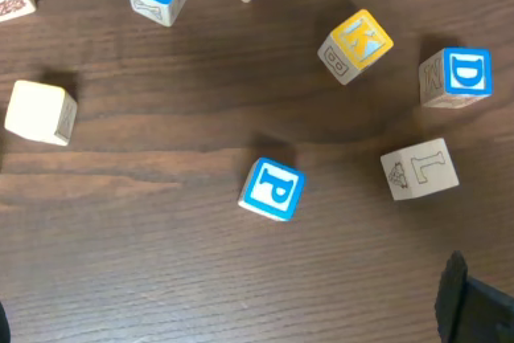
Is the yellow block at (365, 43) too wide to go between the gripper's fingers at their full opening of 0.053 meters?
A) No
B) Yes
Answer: A
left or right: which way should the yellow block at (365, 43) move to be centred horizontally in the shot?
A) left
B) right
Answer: A
